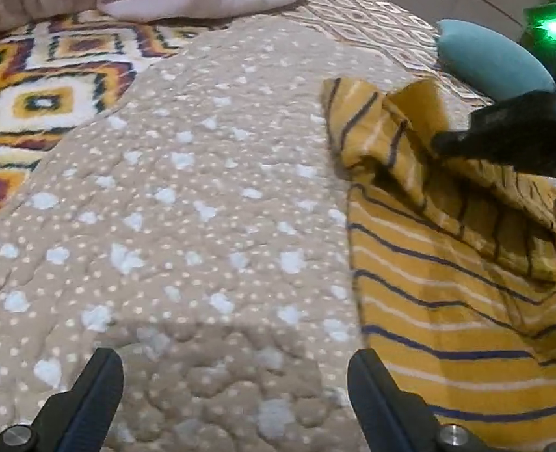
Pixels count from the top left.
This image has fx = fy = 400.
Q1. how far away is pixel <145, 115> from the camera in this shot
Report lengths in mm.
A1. 284 millimeters from the camera.

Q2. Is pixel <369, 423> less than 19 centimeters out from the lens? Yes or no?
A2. Yes

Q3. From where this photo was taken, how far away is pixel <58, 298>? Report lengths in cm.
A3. Roughly 15.5 centimeters.

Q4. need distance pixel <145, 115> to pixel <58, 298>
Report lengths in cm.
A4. My estimate is 17.3 centimeters.

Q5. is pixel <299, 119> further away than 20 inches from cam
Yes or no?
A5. No

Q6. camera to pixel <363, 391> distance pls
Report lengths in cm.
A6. Pixel <363, 391> sits about 10.0 centimeters away.

